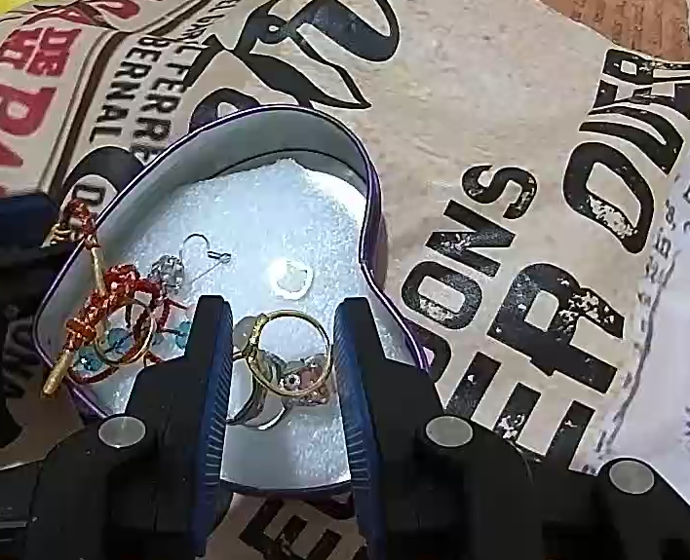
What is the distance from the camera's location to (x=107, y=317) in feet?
0.50

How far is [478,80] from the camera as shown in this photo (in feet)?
0.71

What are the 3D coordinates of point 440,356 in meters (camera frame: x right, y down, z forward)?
(0.028, 0.023, 0.174)

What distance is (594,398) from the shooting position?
168 millimetres

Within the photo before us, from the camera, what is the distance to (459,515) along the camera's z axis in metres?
0.07

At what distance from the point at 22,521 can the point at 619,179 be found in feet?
0.61

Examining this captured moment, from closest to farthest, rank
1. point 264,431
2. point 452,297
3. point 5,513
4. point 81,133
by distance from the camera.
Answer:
point 5,513, point 264,431, point 452,297, point 81,133

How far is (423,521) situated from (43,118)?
20.0 cm

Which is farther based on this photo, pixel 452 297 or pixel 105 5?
pixel 105 5

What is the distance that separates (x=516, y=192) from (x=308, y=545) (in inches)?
4.66

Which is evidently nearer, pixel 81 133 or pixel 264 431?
pixel 264 431

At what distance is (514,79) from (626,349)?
0.363 feet

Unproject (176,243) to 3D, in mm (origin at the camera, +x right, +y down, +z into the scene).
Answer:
(-46, -9, 161)

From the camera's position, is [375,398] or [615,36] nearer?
[375,398]

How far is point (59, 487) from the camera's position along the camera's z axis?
0.07 meters

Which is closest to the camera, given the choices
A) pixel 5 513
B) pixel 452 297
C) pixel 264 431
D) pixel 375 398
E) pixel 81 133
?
pixel 5 513

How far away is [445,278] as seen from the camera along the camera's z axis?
0.581 ft

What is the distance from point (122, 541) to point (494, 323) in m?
0.13

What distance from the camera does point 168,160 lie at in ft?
0.53

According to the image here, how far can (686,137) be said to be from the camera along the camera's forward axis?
193mm

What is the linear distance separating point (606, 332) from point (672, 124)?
8.3 centimetres

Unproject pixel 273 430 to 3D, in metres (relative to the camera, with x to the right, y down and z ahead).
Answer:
(-0.017, 0.037, 0.144)

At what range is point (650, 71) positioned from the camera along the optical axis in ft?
0.76
